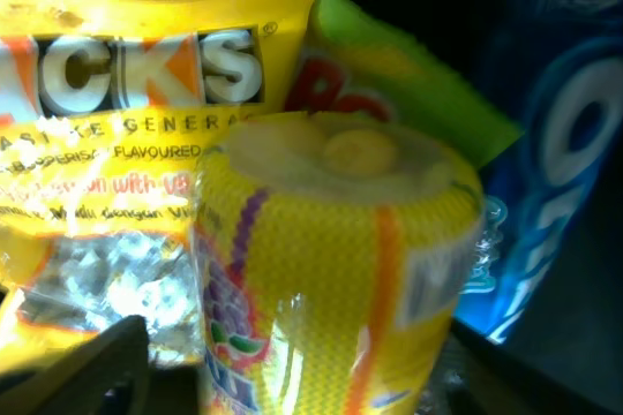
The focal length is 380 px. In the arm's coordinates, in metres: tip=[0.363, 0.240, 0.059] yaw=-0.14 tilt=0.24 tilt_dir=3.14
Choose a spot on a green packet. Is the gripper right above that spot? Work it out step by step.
Green packet: pixel (370, 73)
Where the gripper would land: (280, 343)
Offset right in the image ≈ 0.015 m
Offset up in the image ≈ 0.062 m
Image right, in the arm's axes = (cos(yaw), sin(yaw)) = (cos(-0.14), sin(-0.14)) = (0.990, -0.140)
Image up, in the arm's axes = (-sin(yaw), cos(yaw)) = (0.140, 0.990)
Move = offset right * image right + offset up * image up = 0.015 * (0.990, -0.140) + 0.062 * (0.140, 0.990) = (0.024, 0.059) m
New position = tip + move = (0.363, 0.240) + (0.024, 0.059) = (0.387, 0.299) m
Distance to move = sqrt(0.024^2 + 0.059^2) = 0.064 m
Lined up (within 0.02 m)? 0.064 >= 0.02, so no
